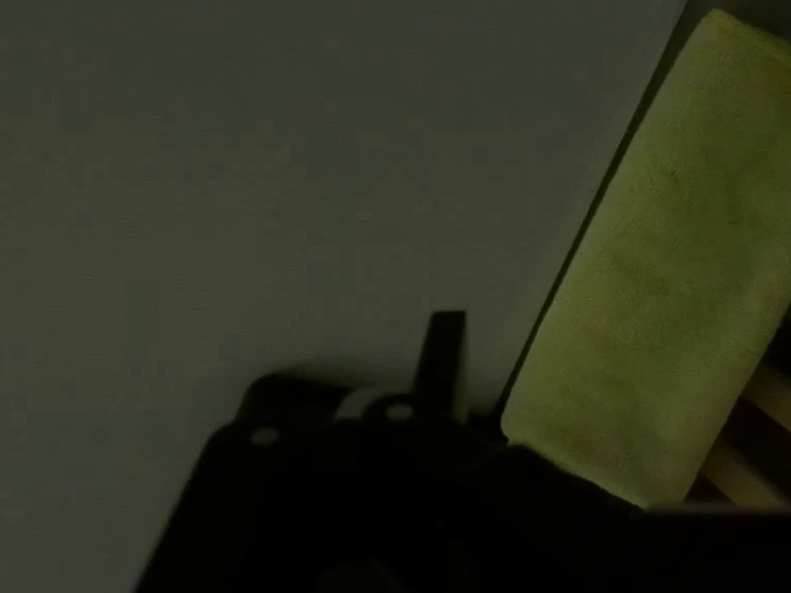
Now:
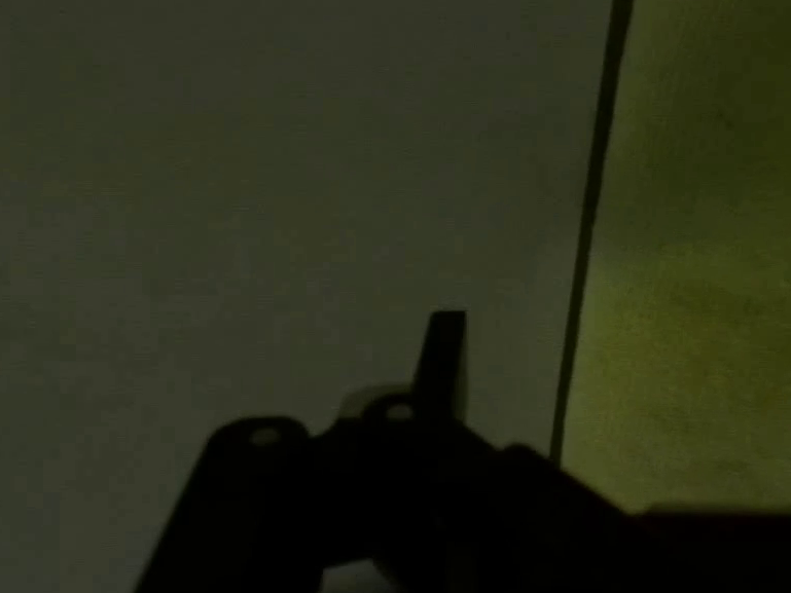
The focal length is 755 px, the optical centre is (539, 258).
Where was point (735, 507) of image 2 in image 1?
[616, 410]
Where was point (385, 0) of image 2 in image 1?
[533, 58]
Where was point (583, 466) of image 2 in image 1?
[540, 356]
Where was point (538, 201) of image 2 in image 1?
[568, 187]
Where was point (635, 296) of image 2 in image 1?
[601, 259]
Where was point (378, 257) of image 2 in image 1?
[479, 178]
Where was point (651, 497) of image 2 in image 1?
[570, 385]
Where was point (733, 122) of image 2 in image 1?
[683, 182]
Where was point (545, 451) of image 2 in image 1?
[519, 340]
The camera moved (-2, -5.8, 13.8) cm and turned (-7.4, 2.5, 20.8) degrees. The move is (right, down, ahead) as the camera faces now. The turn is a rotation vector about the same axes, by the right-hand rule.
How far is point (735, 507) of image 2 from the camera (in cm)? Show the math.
Same point in image 1: (616, 410)
Lens distortion: small
With the camera's turn undone = (616, 410) rotated by (7.4, -2.5, -20.8) degrees = (613, 282)
Shift in y = 282 - 507 = -225 px
Pixels from centre = 282 - 258 = 24 px
Depth = (focal length × move down - pixels from centre × move ahead) / shift = (755 × (-5.8) - 24 × 13.8) / (-225) = (-4379 - 331.2) / (-225) = -4710.2 / (-225) = 20.9 cm
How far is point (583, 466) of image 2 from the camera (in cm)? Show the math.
Same point in image 1: (540, 356)
Lens distortion: small
With the camera's turn undone = (540, 356) rotated by (7.4, -2.5, -20.8) degrees = (525, 259)
Shift in y = 259 - 466 = -207 px
Pixels from centre = 259 - 258 = 1 px
Depth = (focal length × move down - pixels from centre × move ahead) / shift = (755 × (-5.8) - 1 × 13.8) / (-207) = (-4379 - 13.8) / (-207) = -4392.8 / (-207) = 21.2 cm
